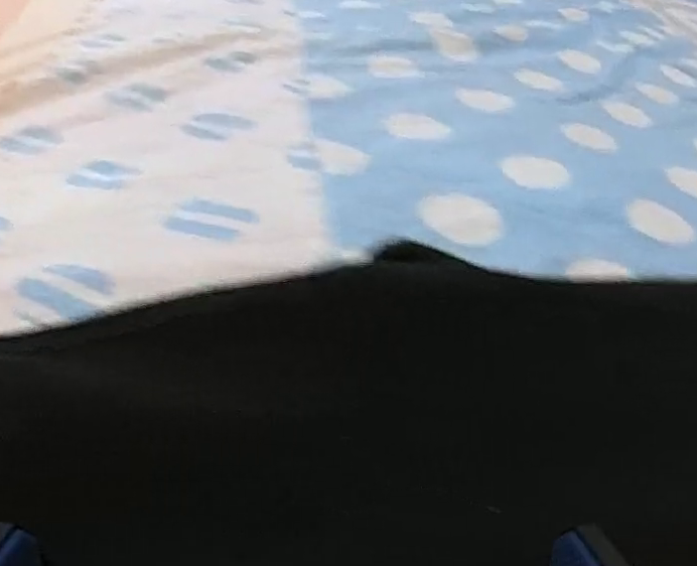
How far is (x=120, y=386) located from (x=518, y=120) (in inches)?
9.25

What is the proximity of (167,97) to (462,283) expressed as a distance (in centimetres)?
19.2

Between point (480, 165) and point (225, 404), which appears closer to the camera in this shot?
point (225, 404)

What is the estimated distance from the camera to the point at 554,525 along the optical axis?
0.370ft

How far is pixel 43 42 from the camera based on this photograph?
1.141 ft

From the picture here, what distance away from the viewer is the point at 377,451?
0.399ft

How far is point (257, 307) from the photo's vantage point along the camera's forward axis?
0.484 ft

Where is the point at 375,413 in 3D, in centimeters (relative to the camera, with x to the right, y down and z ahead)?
(0.6, 2.7, 12.8)

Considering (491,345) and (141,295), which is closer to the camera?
(491,345)

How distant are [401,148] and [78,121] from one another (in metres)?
0.147

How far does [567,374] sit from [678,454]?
35 millimetres

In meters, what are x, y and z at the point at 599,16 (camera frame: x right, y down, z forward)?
(0.225, -0.240, 0.481)

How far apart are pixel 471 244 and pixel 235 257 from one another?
7.9 centimetres

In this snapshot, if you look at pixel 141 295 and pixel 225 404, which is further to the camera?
pixel 141 295

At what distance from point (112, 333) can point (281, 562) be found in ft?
0.235

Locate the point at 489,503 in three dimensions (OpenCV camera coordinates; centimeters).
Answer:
(2.9, 4.3, 11.5)

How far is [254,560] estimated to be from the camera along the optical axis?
101mm

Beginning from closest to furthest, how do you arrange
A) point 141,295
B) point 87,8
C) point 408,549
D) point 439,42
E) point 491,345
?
point 408,549 < point 491,345 < point 141,295 < point 439,42 < point 87,8

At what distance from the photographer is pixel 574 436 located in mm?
130

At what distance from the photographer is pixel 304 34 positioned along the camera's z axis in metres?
0.355

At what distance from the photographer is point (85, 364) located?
131 millimetres

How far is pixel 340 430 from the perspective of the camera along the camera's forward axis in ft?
0.408

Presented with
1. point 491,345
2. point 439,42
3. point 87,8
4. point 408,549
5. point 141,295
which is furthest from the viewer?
point 87,8
